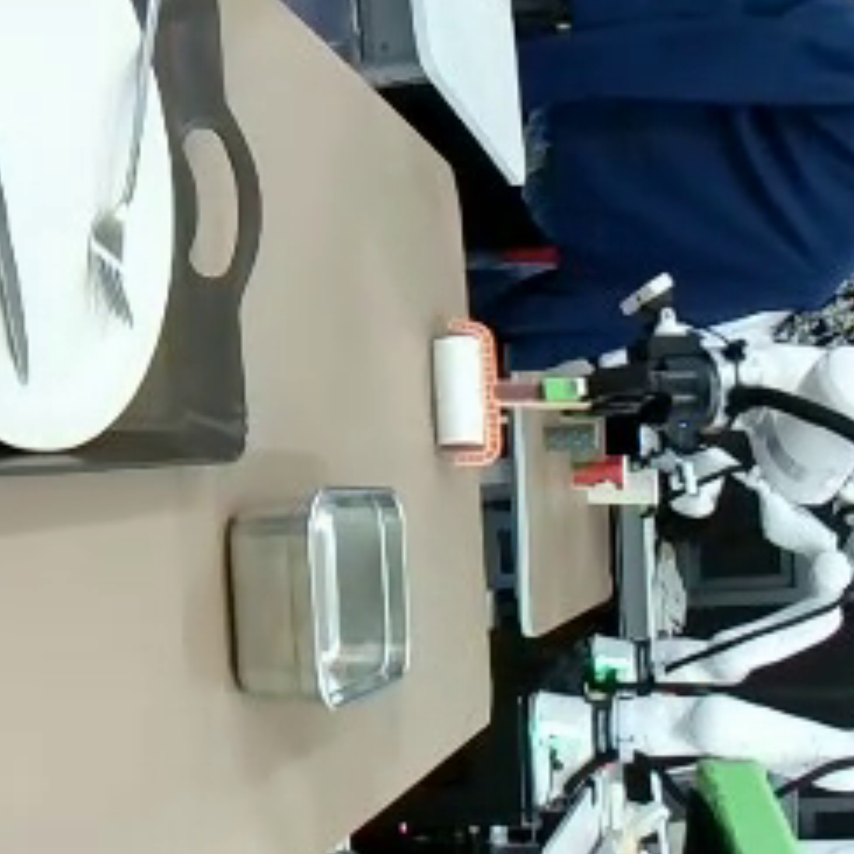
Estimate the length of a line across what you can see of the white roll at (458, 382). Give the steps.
Actual span ≈ 11.0 cm
Opposite edges: (458, 334), (458, 449)
Span in pixels = 449 − 334 = 115 px
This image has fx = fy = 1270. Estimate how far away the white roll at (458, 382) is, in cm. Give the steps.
Distance from the camera = focal length × actual span ÷ span in pixels = 1270 × 11.0 ÷ 115 = 121.5 cm
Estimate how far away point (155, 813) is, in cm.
60.8
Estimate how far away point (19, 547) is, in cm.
51.5
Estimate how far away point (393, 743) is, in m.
0.981
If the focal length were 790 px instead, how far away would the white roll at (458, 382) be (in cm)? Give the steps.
Distance from the camera = focal length × actual span ÷ span in pixels = 790 × 11.0 ÷ 115 = 75.6 cm
